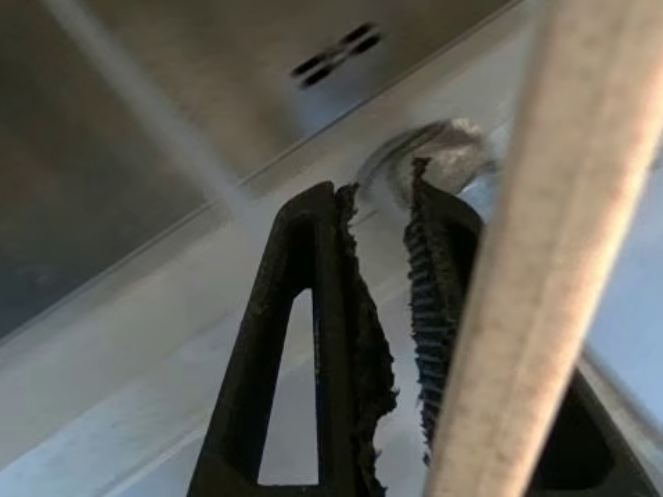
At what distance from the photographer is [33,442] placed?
0.476m

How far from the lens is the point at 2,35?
0.482 meters

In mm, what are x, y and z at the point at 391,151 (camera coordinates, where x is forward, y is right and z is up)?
(461, 29, 50)

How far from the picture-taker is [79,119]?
1.520 ft

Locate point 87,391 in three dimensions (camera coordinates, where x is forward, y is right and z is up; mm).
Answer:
(471, -131, -76)

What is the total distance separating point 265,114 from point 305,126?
0.073 ft

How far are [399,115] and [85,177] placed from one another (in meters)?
0.164

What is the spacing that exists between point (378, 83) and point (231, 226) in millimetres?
106

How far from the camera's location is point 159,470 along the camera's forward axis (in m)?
0.484

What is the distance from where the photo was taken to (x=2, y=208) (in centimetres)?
44.7

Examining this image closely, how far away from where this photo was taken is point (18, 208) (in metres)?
0.447

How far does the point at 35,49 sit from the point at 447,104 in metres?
0.224

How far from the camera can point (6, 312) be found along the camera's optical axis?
0.427m

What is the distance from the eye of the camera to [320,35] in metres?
0.474
